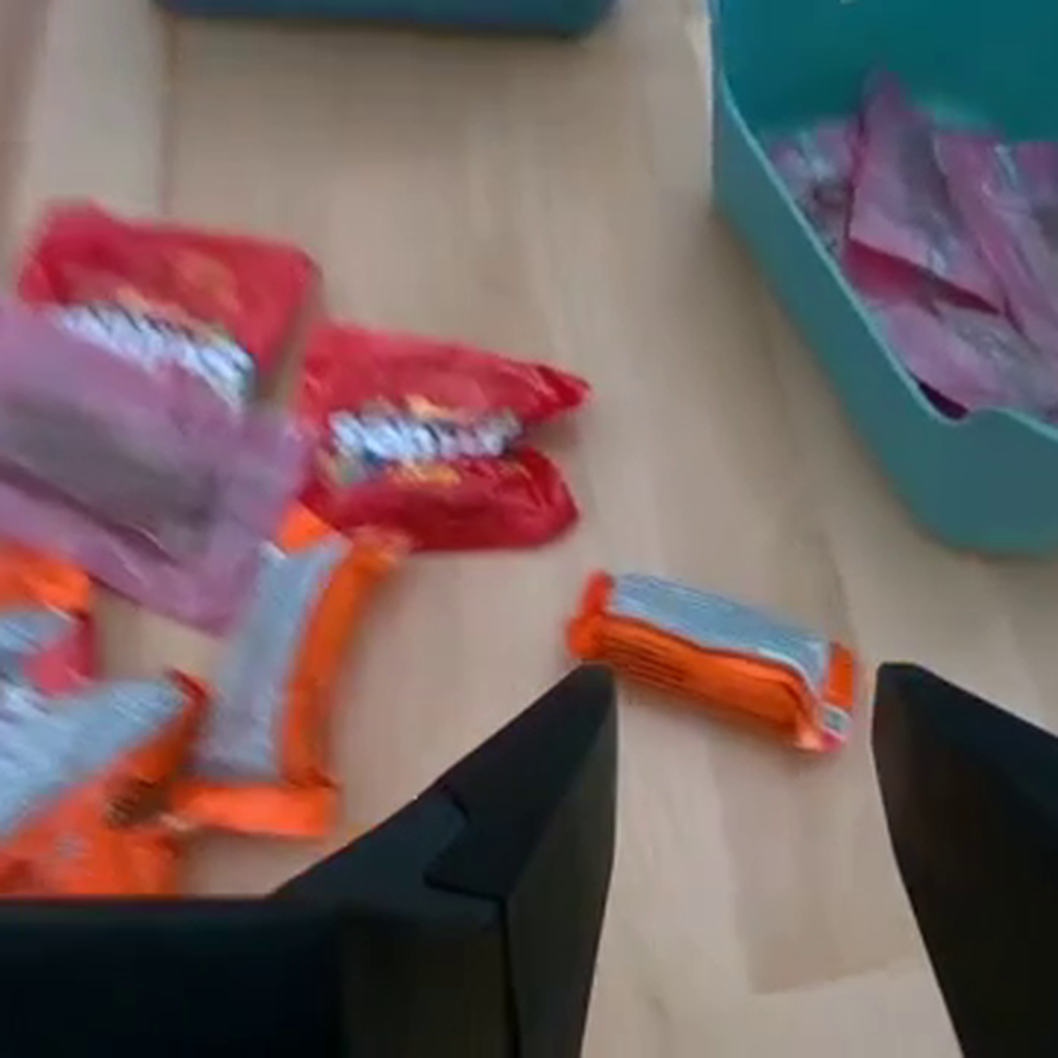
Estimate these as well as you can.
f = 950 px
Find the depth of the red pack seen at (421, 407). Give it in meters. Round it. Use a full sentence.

From the viewpoint of this photo, the red pack seen at (421, 407) is 0.27 m away.

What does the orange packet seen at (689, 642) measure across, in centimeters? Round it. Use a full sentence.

The width of the orange packet seen at (689, 642) is 3 cm.

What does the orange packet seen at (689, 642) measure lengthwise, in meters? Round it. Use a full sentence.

The longest visible dimension of the orange packet seen at (689, 642) is 0.07 m.

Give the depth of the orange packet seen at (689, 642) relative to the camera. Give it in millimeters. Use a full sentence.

The orange packet seen at (689, 642) appears at a camera distance of 235 mm.

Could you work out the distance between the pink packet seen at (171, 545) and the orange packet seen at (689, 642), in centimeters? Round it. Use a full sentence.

The Euclidean distance from the pink packet seen at (171, 545) to the orange packet seen at (689, 642) measures 14 cm.

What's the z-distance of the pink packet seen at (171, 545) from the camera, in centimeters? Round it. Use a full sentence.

The pink packet seen at (171, 545) is at a depth of 25 cm.

